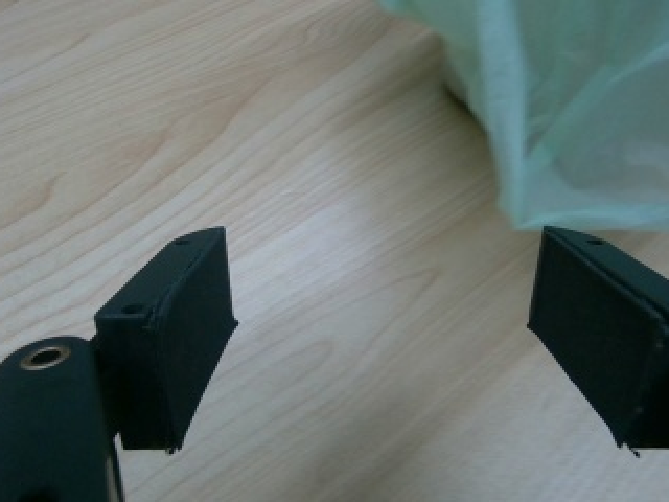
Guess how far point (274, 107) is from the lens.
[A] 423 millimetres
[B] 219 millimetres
[B] 219 millimetres
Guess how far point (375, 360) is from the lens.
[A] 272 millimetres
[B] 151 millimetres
[B] 151 millimetres
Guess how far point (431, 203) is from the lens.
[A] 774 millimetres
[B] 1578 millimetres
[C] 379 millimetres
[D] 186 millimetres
[D] 186 millimetres
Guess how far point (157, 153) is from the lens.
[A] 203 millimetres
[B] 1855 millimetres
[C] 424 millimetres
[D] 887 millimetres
[A] 203 millimetres
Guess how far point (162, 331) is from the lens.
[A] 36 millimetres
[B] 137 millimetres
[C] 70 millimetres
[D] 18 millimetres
[C] 70 millimetres
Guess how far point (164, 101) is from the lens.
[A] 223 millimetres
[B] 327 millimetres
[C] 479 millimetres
[A] 223 millimetres
